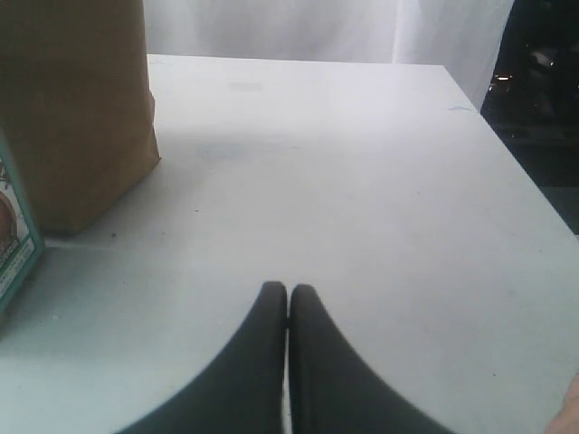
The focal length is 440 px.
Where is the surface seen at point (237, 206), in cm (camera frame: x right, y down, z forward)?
(-4.6, 0.9, 40.1)

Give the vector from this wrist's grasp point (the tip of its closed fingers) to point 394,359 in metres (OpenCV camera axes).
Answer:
(0.066, 0.068, 0.155)

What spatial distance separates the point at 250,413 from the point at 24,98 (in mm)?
304

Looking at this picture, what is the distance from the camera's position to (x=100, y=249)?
355 millimetres

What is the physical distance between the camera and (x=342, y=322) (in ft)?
0.976

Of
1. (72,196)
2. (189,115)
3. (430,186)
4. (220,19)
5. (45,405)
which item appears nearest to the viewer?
(45,405)

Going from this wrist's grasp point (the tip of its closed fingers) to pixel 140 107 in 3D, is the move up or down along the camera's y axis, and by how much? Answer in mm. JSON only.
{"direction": "up", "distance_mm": 107}

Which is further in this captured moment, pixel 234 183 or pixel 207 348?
pixel 234 183

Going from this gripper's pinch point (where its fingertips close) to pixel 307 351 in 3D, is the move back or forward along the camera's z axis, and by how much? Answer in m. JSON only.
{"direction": "back", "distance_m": 0.037}

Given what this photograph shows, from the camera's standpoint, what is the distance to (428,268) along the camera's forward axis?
0.338 metres

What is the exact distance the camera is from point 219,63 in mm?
697

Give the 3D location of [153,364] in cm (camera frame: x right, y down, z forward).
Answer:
(-8.2, 10.2, 27.2)

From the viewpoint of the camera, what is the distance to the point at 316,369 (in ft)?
0.252

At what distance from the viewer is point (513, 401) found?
0.830 feet

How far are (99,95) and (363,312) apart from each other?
0.248 m

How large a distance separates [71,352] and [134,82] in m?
0.204

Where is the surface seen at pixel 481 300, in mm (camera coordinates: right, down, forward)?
(135, 73, 313)

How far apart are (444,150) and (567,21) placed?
1608mm

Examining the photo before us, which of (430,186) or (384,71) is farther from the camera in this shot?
(384,71)

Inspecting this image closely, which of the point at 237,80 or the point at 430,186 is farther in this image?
the point at 237,80

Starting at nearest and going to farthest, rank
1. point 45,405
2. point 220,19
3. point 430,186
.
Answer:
point 45,405, point 430,186, point 220,19

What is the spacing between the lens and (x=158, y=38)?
771mm

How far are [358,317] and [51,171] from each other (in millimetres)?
244

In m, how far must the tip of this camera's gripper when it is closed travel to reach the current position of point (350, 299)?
0.202

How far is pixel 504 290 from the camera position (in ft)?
1.053

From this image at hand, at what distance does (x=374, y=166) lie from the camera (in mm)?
456

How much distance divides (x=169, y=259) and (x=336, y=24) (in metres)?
0.569
